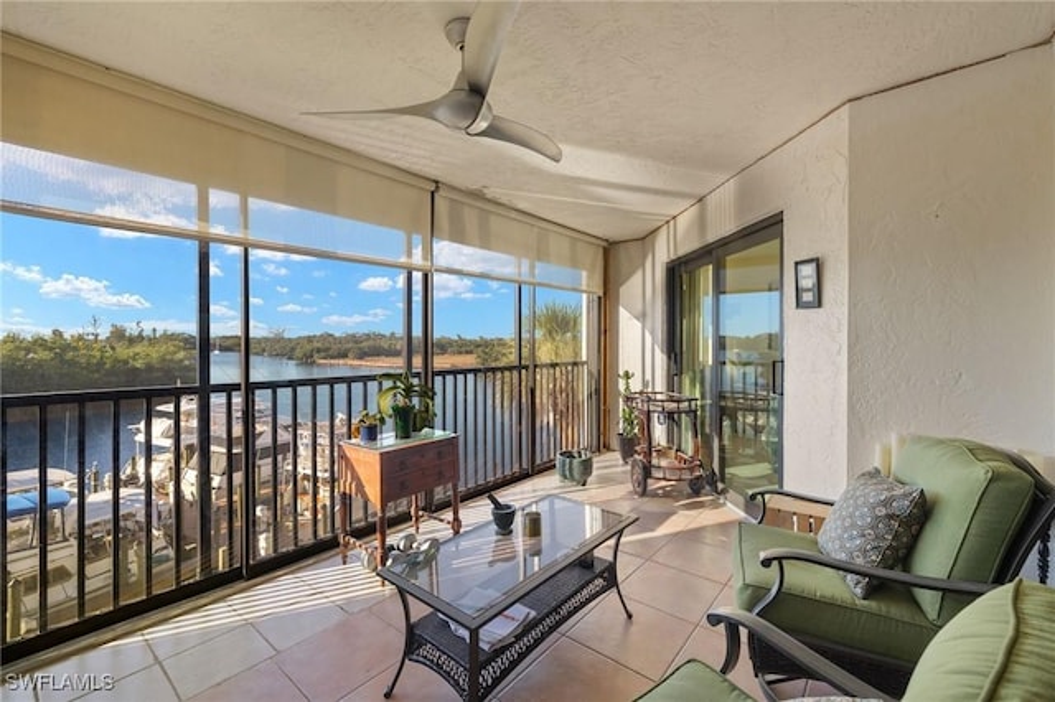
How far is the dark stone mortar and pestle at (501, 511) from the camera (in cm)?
212.7
